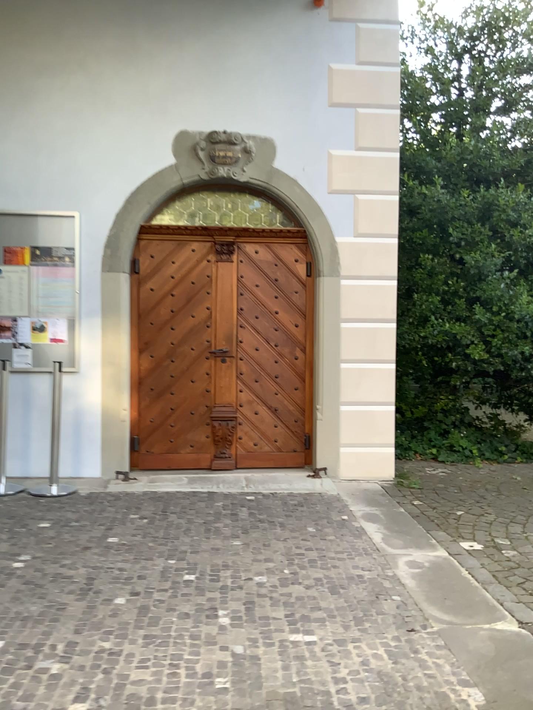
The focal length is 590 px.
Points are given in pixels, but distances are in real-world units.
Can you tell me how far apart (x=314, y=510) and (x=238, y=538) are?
791 mm

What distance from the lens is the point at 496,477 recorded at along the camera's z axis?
4.81 meters

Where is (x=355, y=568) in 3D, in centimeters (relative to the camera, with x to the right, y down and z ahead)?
(49, 121, 322)

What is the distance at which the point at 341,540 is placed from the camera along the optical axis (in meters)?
3.63

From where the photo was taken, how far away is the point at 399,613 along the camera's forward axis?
2.73m

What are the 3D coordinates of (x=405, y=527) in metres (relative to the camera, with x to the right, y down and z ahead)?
(0.93, 1.19, 3.92)

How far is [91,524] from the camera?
3.76 m

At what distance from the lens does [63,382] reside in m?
4.66

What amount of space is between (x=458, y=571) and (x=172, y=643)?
5.47 ft

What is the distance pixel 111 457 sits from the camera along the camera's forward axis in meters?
4.89

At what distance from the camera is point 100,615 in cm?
259

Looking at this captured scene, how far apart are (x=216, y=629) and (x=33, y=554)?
1.30m

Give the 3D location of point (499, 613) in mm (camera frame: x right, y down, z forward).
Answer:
(1101, 1249, 2773)

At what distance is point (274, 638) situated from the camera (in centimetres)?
245

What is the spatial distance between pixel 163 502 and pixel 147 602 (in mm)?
1582

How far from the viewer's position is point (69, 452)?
4684 millimetres
